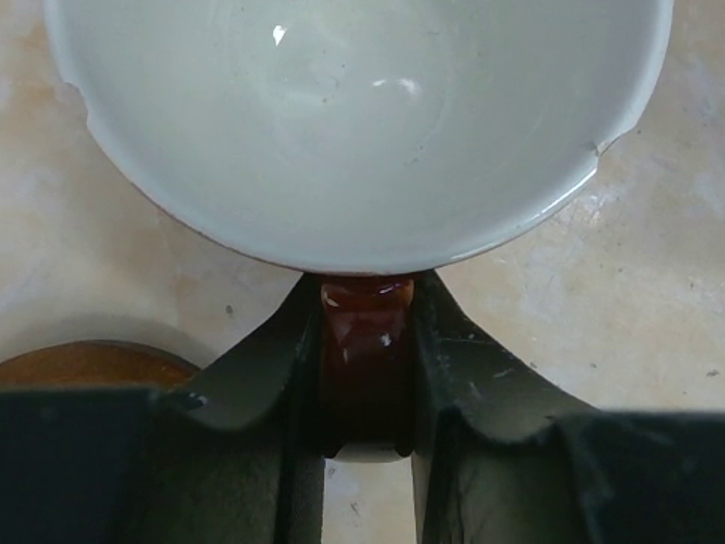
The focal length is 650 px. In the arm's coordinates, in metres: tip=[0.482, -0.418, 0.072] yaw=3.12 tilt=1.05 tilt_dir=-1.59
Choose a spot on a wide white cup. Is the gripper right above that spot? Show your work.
Wide white cup: at (357, 12)
Spot straight below the gripper: (371, 278)
Offset right in the image ≈ -0.003 m
Offset up in the image ≈ 0.069 m
Image right, in the arm's axes = (cos(yaw), sin(yaw)) = (cos(3.12), sin(3.12)) = (-1.000, 0.022)
Image up, in the arm's axes = (-sin(yaw), cos(yaw)) = (-0.022, -1.000)
Move = offset right * image right + offset up * image up = -0.003 * (-1.000, 0.022) + 0.069 * (-0.022, -1.000) = (0.001, -0.069) m
Target = tip + move = (0.482, -0.418) + (0.001, -0.069) = (0.483, -0.487) m
Distance to move = sqrt(0.001^2 + (-0.069)^2) = 0.069 m
Lined up (within 0.02 m)? 0.069 >= 0.02, so no
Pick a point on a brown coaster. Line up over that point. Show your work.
Brown coaster: at (83, 362)
Spot straight below the gripper: (371, 278)
Offset right in the image ≈ -0.081 m
Offset up in the image ≈ -0.022 m
Image right, in the arm's axes = (cos(yaw), sin(yaw)) = (cos(3.12), sin(3.12)) = (-1.000, 0.022)
Image up, in the arm's axes = (-sin(yaw), cos(yaw)) = (-0.022, -1.000)
Move = offset right * image right + offset up * image up = -0.081 * (-1.000, 0.022) + (-0.022) * (-0.022, -1.000) = (0.081, 0.020) m
Target = tip + move = (0.482, -0.418) + (0.081, 0.020) = (0.563, -0.398) m
Distance to move = sqrt(0.081^2 + 0.020^2) = 0.083 m
Lined up already (within 0.02 m)? 0.083 >= 0.02, so no
